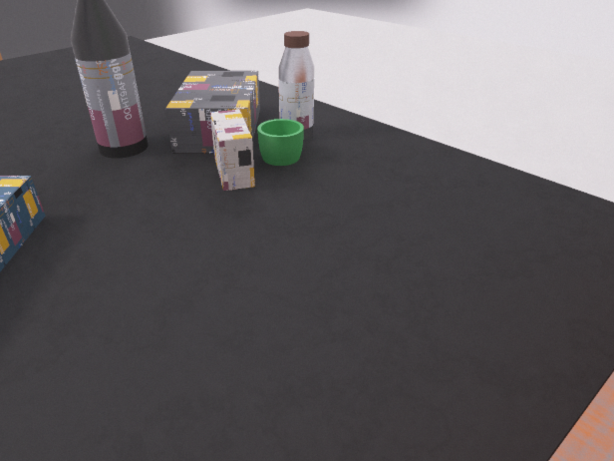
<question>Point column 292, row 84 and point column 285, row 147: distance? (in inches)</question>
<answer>3 inches</answer>
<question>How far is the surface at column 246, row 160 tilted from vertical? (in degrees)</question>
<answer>0 deg</answer>
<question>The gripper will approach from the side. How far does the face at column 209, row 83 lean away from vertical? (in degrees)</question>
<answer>90 deg</answer>
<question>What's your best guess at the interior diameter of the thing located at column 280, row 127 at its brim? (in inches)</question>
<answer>2 inches</answer>
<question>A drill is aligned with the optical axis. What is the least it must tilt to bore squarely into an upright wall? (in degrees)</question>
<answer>35 deg</answer>
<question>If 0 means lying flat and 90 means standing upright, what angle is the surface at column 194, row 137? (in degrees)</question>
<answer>90 deg</answer>
